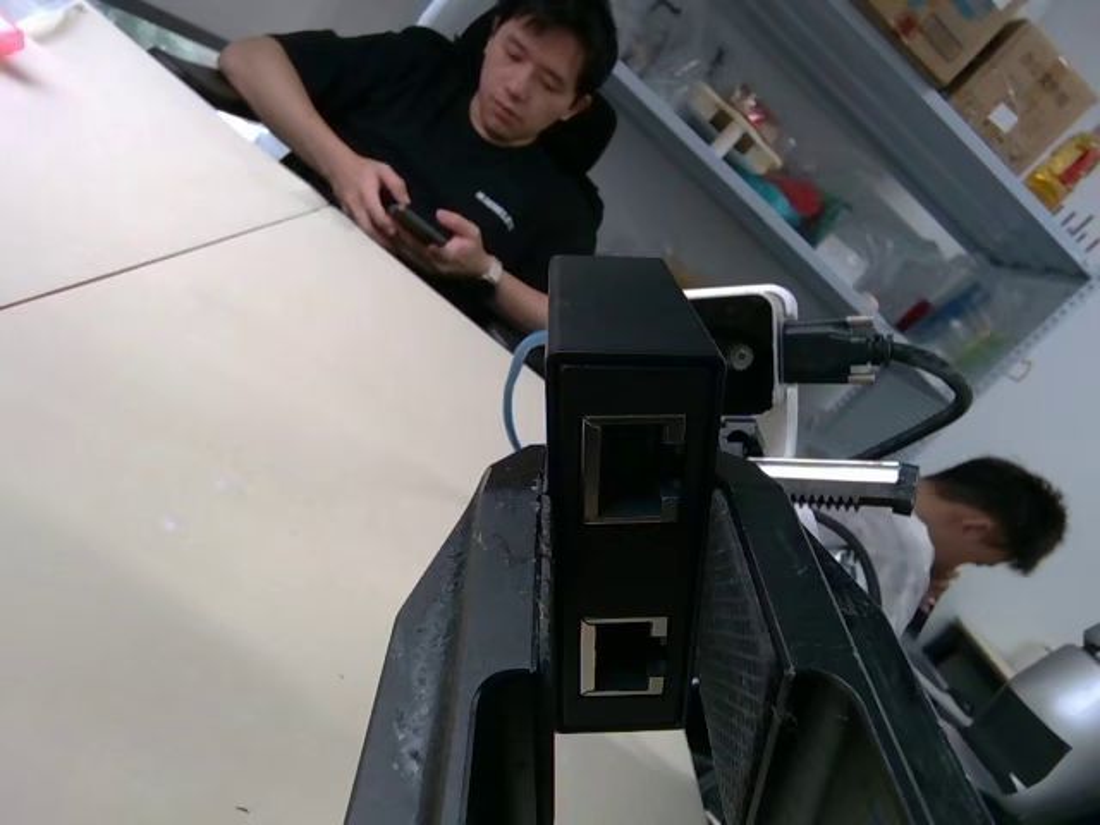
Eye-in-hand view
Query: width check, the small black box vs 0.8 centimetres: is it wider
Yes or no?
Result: Yes
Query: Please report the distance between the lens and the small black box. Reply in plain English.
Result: Around 7.7 centimetres.
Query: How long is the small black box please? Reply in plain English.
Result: Estimated 7.0 centimetres.
